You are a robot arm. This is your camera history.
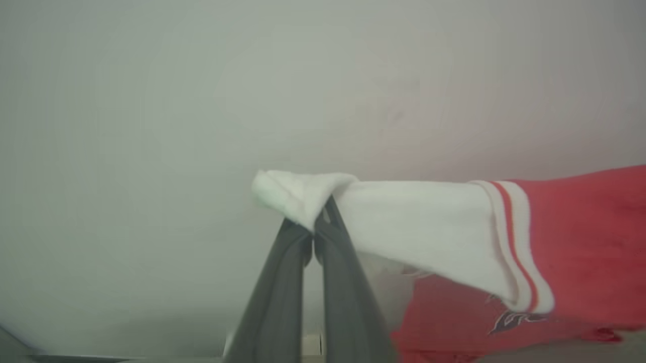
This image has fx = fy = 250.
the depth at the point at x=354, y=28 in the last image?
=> 0.215 m
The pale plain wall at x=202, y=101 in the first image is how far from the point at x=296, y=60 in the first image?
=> 0.106 m
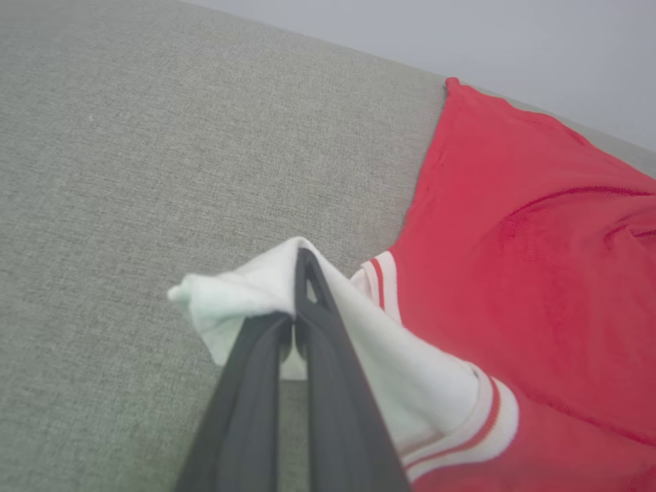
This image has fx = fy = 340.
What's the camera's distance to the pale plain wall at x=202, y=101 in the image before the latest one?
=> 0.253 m
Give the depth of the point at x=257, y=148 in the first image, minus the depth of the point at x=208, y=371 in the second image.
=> 0.137 m
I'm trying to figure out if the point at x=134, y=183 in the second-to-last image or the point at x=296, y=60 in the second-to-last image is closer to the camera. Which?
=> the point at x=296, y=60 in the second-to-last image
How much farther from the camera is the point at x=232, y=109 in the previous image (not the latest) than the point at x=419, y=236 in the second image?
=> 0.051 m
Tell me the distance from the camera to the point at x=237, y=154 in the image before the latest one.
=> 0.282 m
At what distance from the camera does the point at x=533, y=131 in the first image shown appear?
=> 0.247 m
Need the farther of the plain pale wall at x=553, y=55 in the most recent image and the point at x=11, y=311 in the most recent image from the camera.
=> the plain pale wall at x=553, y=55 in the most recent image
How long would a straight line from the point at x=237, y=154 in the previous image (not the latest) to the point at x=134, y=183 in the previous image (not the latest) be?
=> 0.144 m
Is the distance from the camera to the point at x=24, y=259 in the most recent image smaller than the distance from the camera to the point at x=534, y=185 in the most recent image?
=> yep
